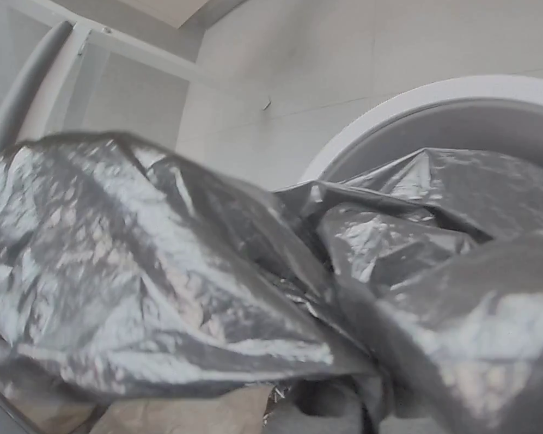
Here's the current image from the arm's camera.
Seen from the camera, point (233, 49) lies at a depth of 30.8 inches.
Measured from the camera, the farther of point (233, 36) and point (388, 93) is point (233, 36).
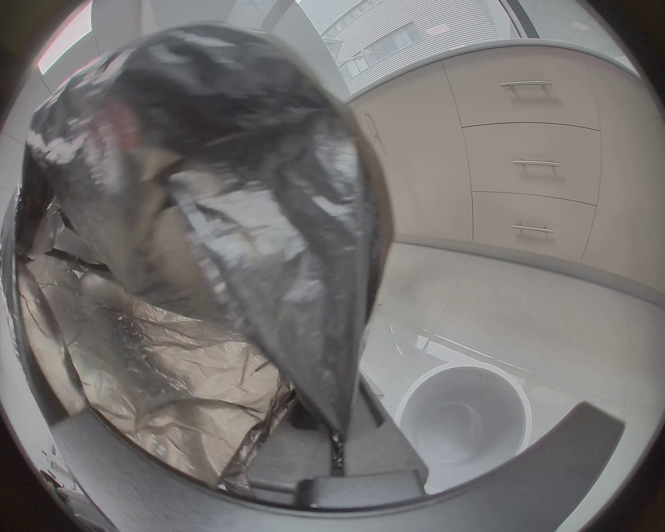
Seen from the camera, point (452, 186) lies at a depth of 21.8 inches.
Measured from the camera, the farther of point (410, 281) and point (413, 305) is point (410, 281).
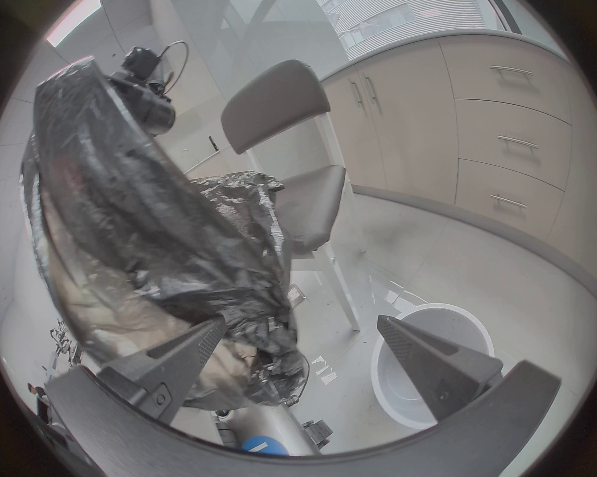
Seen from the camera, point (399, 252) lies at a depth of 25.5 inches.
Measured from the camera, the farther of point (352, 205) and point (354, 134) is point (354, 134).
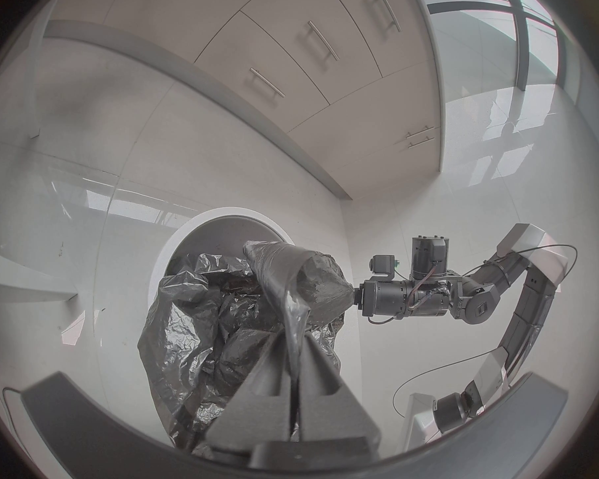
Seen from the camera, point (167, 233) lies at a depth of 13.0 inches.
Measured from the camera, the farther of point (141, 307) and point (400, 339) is point (400, 339).
